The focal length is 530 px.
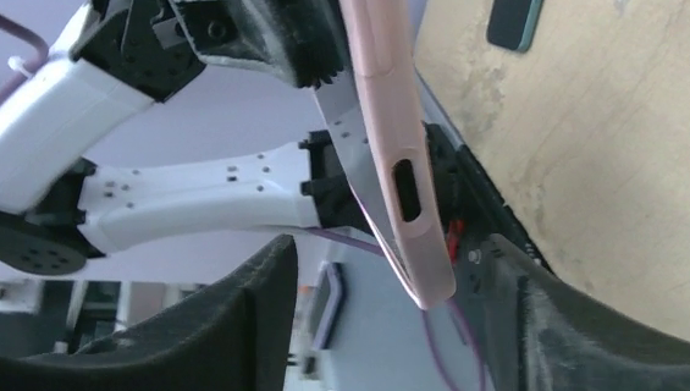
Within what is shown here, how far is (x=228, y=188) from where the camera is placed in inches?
17.94

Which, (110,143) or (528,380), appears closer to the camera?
(528,380)

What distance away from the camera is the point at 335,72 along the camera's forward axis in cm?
14.1

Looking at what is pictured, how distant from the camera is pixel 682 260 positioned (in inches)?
10.60

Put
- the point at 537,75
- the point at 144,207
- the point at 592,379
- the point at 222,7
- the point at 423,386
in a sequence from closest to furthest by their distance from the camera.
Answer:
the point at 592,379 < the point at 222,7 < the point at 537,75 < the point at 144,207 < the point at 423,386

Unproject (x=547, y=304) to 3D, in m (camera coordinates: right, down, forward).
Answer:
(0.036, 0.019, 0.091)

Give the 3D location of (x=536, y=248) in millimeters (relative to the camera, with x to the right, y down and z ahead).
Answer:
(150, 42, 402)

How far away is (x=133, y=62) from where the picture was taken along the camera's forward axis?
312 millimetres

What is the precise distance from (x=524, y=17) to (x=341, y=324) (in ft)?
1.943

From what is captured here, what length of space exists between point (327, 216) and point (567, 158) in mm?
203

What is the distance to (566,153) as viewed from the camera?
0.371m

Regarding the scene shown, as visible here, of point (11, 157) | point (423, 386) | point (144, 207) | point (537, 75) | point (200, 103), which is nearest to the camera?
point (11, 157)

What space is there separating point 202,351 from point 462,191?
1.422 ft

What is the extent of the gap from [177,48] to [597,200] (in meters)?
0.274

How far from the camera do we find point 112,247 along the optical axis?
47.4cm

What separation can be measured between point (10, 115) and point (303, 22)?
297 mm

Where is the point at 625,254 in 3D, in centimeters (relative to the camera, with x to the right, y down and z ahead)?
(17.1, 3.6, 30.8)

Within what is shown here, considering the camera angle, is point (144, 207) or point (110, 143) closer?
point (144, 207)

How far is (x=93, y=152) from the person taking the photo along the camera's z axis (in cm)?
75.5

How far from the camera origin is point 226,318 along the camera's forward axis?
0.093 m

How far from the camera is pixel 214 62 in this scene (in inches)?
7.74

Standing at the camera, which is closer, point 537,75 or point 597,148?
point 597,148

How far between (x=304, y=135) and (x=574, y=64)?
48.3cm
